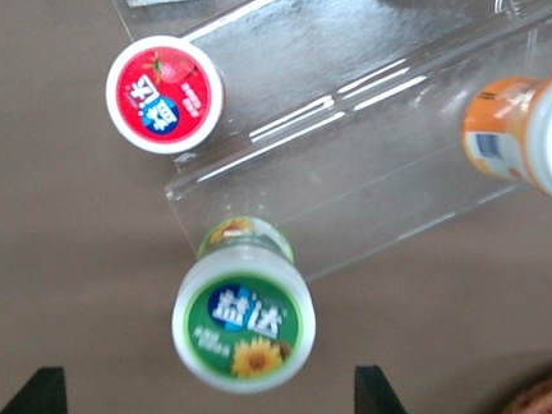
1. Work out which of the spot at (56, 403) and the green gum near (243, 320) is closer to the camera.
The spot at (56, 403)
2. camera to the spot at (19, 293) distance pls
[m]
Approx. 0.420 m
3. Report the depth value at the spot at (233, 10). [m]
Approx. 0.383 m
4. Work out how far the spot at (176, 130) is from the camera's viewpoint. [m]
Approx. 0.232 m
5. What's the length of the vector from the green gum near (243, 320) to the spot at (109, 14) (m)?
Approx. 0.302 m
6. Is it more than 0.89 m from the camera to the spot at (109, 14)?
No
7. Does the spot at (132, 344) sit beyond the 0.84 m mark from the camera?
No
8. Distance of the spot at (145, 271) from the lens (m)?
Approx. 0.422 m
